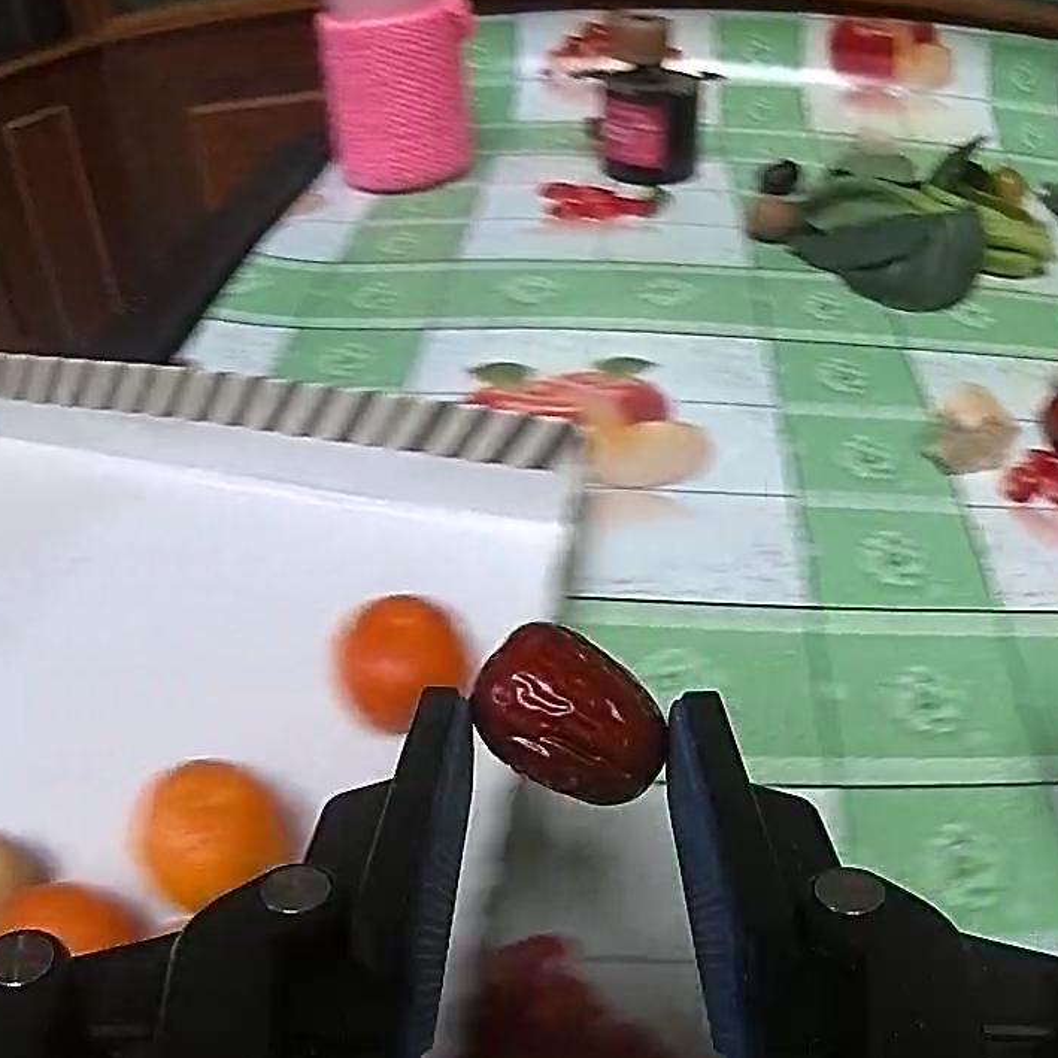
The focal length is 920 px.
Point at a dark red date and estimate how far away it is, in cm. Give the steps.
Position in the image: (563, 715)
Endpoints: (489, 657), (650, 782)
Apparent span = sqrt((650 - 489)^2 + (782 - 657)^2) = 204 px
Actual span ≈ 2.7 cm
Depth = focal length * actual span / apparent span = 920 * 2.7 / 204 = 12.2 cm
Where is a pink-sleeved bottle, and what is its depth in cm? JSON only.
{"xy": [397, 29], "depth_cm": 41.5}
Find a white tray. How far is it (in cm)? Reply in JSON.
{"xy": [73, 581], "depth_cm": 24.5}
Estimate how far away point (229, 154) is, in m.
1.28
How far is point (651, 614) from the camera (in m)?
0.25
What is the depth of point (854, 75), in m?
0.56
